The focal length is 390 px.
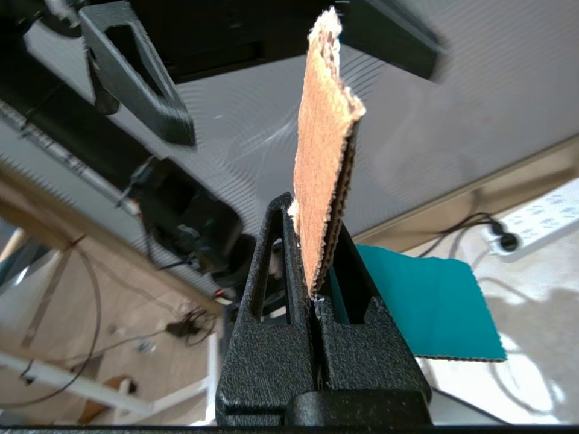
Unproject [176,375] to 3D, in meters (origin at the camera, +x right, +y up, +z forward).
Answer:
(-0.396, -0.553, 1.337)

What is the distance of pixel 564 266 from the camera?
2.594 ft

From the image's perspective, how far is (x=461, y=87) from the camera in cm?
72.5

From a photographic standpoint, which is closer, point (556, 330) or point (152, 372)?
point (556, 330)

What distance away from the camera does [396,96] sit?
73.3cm

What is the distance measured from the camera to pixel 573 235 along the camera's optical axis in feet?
2.663

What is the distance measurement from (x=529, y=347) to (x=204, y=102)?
758 millimetres

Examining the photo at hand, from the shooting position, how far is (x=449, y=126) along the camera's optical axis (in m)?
0.784

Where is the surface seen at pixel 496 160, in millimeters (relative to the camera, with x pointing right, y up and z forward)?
(433, 119, 843)

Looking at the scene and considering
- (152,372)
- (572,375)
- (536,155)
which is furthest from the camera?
(152,372)

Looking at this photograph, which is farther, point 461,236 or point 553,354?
point 461,236

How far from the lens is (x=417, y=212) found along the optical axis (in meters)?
0.925

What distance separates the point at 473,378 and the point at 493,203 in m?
0.391

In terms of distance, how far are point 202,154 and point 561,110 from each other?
700mm

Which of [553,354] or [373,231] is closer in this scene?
[553,354]

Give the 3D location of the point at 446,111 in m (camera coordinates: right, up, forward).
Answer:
(0.297, 0.202, 0.759)

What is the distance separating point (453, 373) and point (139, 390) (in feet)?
3.723

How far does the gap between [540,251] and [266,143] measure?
1.996 feet

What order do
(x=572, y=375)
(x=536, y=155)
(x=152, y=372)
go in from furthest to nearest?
(x=152, y=372)
(x=536, y=155)
(x=572, y=375)

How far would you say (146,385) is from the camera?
140.8 centimetres

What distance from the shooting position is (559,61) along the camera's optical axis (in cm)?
69.4

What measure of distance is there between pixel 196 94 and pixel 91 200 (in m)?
0.358

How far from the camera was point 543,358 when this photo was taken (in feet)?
2.374
